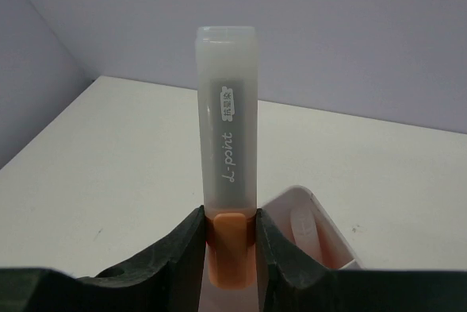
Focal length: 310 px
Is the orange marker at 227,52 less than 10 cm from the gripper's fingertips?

Yes.

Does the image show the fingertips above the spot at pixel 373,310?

Yes.

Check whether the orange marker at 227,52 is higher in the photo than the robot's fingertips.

Yes.

